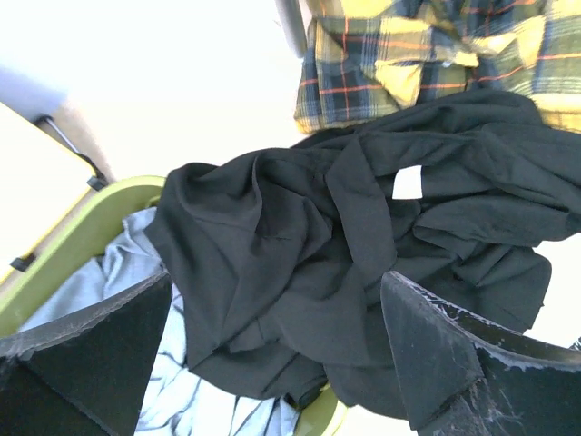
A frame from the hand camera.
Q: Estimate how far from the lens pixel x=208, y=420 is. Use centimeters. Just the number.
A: 35.8
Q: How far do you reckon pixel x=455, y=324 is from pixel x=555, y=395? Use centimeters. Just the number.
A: 3.7
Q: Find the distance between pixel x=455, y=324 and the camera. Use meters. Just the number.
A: 0.089
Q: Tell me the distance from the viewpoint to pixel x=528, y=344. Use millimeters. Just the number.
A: 74
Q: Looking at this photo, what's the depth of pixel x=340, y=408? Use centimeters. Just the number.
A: 26.2
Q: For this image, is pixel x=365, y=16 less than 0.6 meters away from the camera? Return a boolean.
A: True
